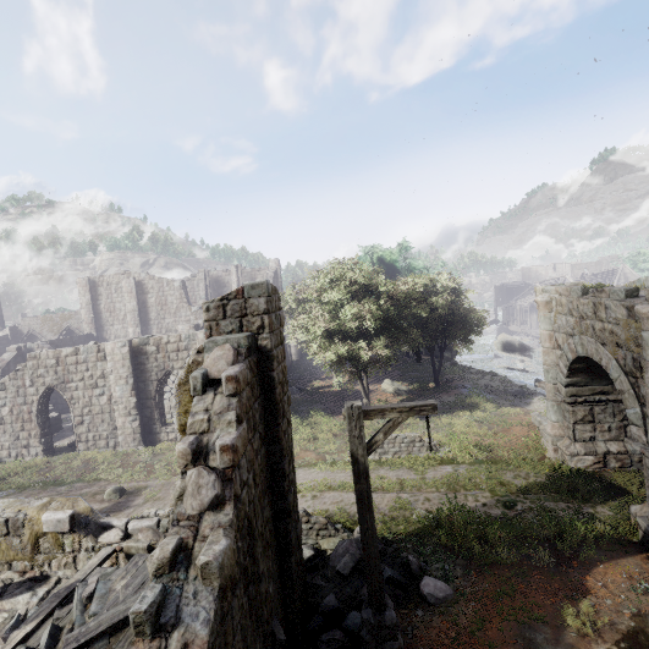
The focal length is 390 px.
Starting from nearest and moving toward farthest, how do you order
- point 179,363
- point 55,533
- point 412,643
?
point 412,643, point 55,533, point 179,363

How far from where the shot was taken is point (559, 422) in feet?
48.8

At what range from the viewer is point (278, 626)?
660cm

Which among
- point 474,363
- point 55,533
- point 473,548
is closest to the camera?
point 55,533

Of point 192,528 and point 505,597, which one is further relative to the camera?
point 505,597

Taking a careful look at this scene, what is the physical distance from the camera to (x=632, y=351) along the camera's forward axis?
32.8ft

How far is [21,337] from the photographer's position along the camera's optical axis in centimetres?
3968

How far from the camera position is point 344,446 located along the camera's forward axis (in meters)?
18.0

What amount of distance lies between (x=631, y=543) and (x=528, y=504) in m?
2.35

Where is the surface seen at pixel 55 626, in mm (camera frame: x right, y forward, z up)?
(-4356, 6238, -4864)

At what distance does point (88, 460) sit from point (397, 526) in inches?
660

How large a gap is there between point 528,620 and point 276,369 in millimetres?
6704

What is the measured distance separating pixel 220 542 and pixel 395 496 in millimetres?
9560

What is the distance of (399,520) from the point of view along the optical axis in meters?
11.6

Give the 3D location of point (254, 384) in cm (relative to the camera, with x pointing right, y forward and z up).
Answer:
(-127, 694, -106)

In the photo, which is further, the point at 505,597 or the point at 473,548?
the point at 473,548

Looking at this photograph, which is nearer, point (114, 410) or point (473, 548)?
point (473, 548)

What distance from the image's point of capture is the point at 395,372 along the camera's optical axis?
3740cm

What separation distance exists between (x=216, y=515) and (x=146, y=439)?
18305mm

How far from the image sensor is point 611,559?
31.0ft

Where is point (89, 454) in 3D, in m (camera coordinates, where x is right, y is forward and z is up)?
(-12.60, 20.41, -6.92)

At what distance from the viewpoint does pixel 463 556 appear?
9981 millimetres

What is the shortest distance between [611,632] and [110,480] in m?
17.1
